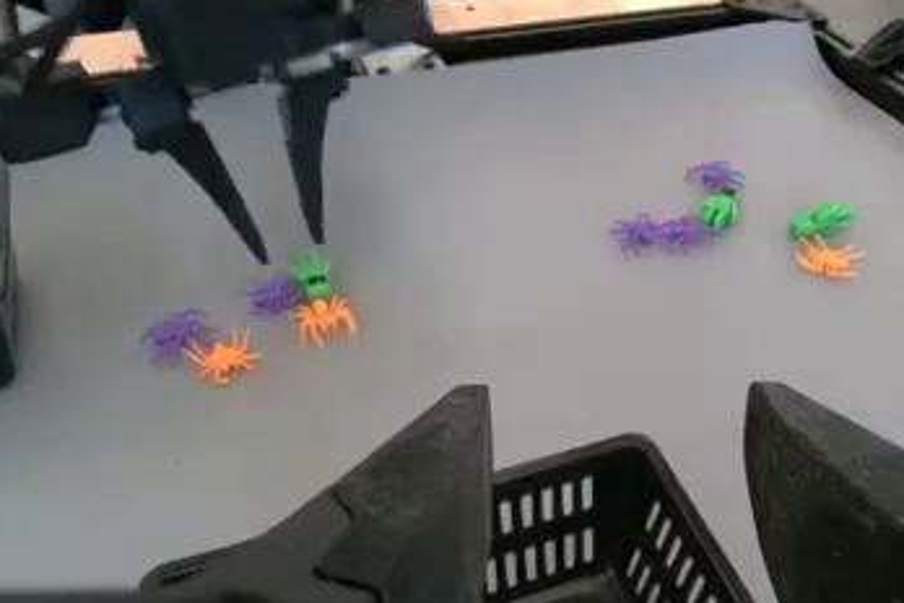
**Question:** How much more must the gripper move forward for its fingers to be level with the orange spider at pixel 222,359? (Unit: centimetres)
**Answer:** 21.9cm

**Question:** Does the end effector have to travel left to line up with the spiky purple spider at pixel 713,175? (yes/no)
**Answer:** no

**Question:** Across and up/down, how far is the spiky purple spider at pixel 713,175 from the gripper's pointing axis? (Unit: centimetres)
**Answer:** right: 7.8cm and down: 4.3cm

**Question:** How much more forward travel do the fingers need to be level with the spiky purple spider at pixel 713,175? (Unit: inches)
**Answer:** 13.7in

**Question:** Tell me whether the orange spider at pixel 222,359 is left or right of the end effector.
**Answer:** left

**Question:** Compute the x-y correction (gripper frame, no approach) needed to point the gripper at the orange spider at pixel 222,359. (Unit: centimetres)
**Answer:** left: 14.3cm and down: 9.1cm

